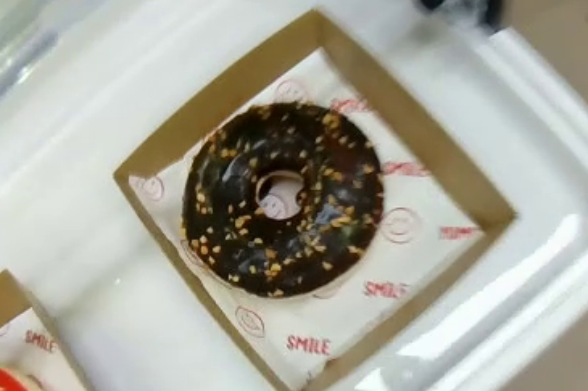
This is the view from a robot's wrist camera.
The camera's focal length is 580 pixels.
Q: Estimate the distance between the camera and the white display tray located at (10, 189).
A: About 297 millimeters.
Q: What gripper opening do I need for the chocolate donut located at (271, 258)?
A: About 88 millimeters.
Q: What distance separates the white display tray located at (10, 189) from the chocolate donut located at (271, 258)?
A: About 176 millimeters.
